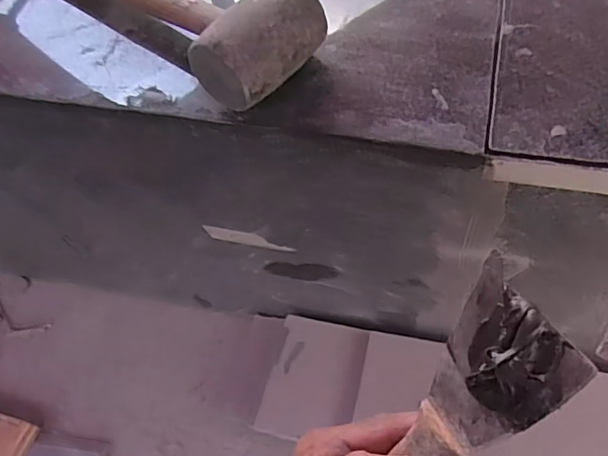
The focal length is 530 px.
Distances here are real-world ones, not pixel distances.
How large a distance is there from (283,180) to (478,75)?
180 mm

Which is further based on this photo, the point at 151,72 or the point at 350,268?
the point at 350,268

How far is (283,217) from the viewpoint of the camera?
1.685 feet

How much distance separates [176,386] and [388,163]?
1.620ft

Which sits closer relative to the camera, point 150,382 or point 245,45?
point 245,45

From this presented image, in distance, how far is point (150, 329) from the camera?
31.13 inches

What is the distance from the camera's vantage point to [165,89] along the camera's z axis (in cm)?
44.3

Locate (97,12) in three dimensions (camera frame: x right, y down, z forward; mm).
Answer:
(-192, -202, 530)

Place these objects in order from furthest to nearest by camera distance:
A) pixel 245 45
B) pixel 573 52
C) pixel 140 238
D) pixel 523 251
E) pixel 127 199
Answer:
pixel 140 238
pixel 127 199
pixel 523 251
pixel 573 52
pixel 245 45

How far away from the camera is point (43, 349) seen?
0.809 m

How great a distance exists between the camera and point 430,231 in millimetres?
468

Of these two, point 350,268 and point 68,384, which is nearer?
point 350,268

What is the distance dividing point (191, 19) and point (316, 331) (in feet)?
1.299

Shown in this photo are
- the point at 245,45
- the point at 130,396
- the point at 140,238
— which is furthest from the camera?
the point at 130,396

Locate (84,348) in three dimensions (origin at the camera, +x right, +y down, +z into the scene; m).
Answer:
(-0.310, 0.172, 0.793)

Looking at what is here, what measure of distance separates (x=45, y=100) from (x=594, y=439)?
634 millimetres

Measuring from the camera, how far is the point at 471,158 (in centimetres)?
37.5

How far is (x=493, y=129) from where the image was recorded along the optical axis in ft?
1.241

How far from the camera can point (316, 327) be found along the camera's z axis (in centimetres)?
68.1

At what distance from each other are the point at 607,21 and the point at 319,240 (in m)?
0.320

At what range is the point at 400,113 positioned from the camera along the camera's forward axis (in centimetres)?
39.9

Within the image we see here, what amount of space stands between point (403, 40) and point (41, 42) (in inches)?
12.36

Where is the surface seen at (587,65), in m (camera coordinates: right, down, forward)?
(0.222, -0.127, 0.402)
